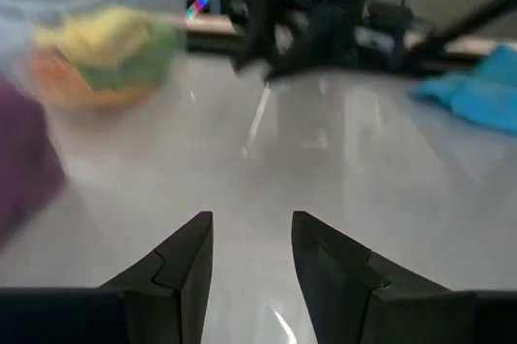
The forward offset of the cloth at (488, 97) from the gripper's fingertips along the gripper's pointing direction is 11.3 inches.
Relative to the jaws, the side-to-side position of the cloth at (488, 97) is 12.0 inches to the right.
